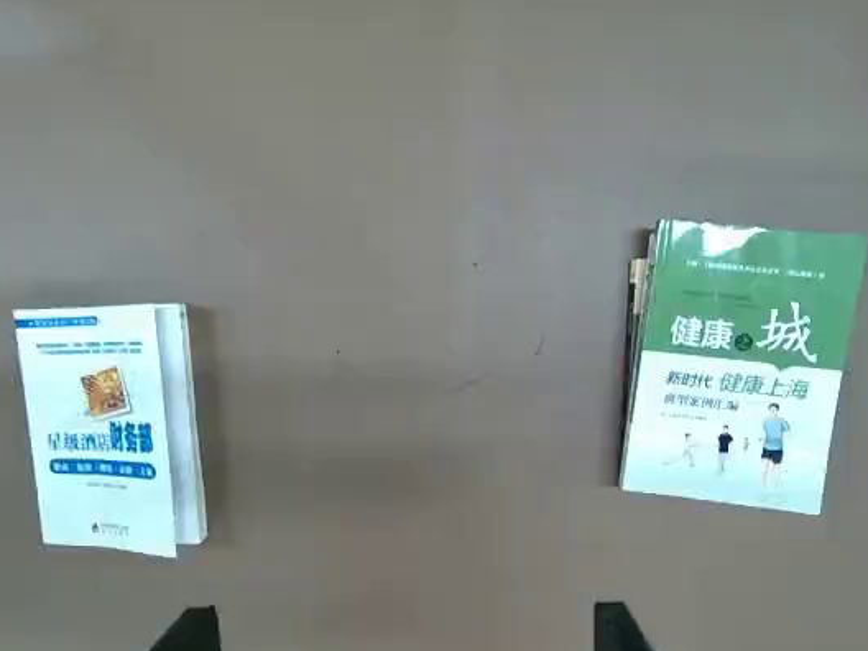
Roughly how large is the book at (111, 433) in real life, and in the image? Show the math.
True size ≈ 23.4 cm
Edges: (100, 308), (122, 549)
Size in pixels = √((122 - 100)² + (549 - 308)²) = 242 px
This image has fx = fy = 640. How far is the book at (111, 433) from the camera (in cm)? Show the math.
Distance = focal length × true size / size in pixels = 640 × 23.4 / 242 = 61.9 cm
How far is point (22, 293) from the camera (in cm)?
63.3
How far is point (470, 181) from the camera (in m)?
0.586
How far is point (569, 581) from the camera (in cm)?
62.7
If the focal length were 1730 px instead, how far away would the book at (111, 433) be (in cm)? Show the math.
Distance = focal length × true size / size in pixels = 1730 × 23.4 / 242 = 167.3 cm
